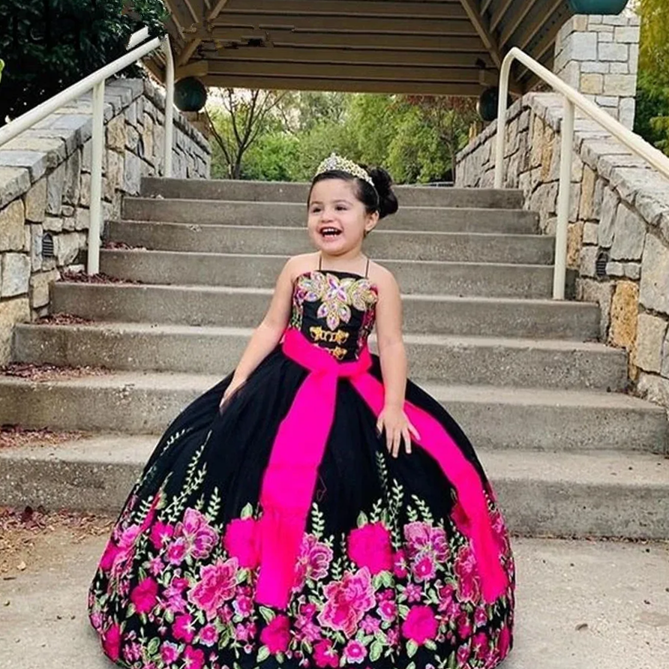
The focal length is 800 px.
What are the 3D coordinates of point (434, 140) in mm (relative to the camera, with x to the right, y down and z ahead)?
(2133, -4133, 16937)

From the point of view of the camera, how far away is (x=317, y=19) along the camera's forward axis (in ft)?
24.9

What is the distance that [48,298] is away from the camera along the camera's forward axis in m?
3.40

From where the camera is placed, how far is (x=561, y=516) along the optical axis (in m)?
2.49

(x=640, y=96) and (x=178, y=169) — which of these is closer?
(x=178, y=169)

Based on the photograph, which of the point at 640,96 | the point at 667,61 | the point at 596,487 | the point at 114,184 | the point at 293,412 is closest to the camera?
the point at 293,412

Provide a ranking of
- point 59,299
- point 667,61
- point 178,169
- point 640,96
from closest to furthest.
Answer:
point 59,299 < point 178,169 < point 667,61 < point 640,96

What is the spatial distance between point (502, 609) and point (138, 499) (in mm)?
820

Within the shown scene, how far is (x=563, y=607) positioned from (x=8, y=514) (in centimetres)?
164

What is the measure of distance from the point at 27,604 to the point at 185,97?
6.77 metres

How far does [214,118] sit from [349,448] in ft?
55.1

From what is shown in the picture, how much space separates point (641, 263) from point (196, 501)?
2121 millimetres

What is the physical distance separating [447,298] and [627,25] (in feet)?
9.00

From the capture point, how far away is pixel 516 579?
2193 millimetres

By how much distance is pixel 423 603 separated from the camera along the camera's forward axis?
5.12 ft

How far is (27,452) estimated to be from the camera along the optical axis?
2.54 metres

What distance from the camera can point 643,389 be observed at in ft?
9.74

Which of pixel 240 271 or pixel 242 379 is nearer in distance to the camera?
pixel 242 379

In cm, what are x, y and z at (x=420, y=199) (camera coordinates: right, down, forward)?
(52, -82, 481)

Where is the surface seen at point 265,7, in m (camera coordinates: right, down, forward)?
(-0.65, -3.07, 7.39)

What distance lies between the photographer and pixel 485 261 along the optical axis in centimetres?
413

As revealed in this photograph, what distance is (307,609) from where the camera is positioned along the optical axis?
5.01 feet

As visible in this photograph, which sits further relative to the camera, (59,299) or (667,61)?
(667,61)
